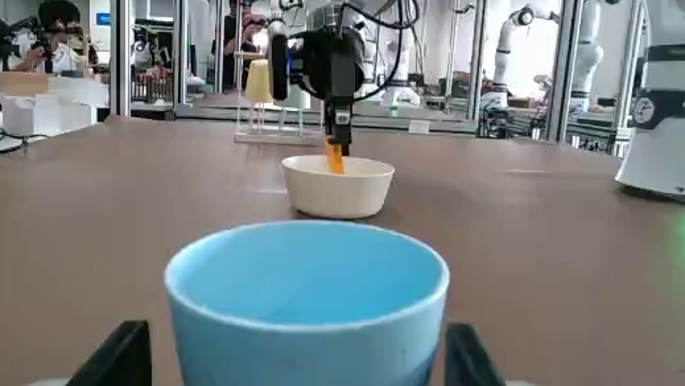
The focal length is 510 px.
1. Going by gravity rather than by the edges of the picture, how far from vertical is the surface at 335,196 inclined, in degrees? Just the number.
9
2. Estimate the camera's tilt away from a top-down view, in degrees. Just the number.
77
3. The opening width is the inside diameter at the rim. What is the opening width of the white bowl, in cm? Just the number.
9.7
